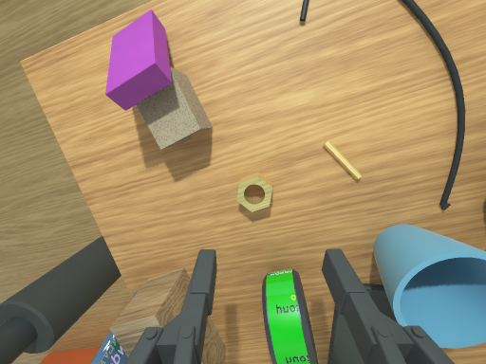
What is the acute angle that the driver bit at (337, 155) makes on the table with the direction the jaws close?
about 44 degrees
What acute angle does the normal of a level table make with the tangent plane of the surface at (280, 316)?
about 41 degrees
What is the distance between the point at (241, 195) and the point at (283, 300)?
about 9.7 cm
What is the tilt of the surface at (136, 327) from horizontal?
about 0 degrees
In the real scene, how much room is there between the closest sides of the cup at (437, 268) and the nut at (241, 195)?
about 10.8 cm
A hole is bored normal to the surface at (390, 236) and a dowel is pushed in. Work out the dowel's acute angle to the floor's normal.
about 77 degrees
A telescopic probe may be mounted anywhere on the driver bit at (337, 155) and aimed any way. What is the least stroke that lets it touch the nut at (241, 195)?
about 6.0 cm
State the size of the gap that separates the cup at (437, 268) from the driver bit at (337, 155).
about 6.0 cm
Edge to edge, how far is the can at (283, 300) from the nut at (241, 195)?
about 6.5 cm
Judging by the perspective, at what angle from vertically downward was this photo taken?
about 17 degrees
